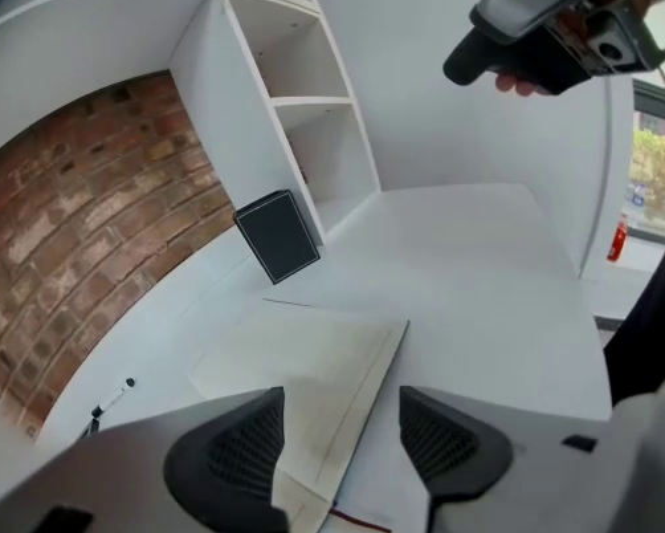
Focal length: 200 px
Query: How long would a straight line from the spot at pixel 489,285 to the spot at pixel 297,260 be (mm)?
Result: 265 mm.
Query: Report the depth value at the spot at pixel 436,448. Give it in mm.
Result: 51 mm.
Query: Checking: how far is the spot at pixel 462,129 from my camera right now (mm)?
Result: 500 mm.
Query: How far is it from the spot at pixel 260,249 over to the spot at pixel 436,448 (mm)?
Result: 295 mm.
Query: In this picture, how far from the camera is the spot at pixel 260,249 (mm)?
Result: 291 mm.
